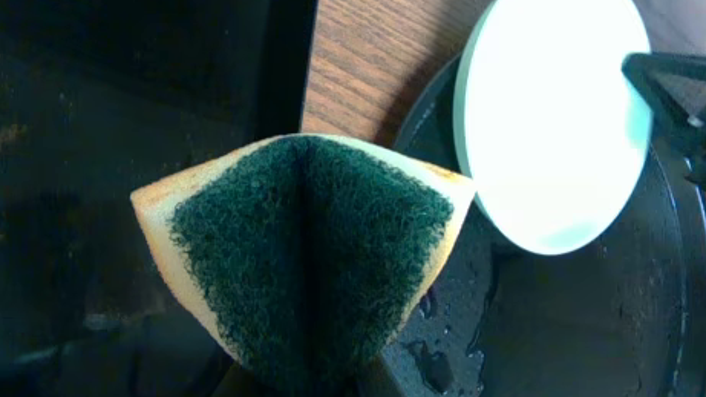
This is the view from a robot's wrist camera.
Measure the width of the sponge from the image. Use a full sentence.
A grasp on the sponge requires a jaw opening of about 40 mm.
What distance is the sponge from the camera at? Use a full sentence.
The depth at the sponge is 80 mm.
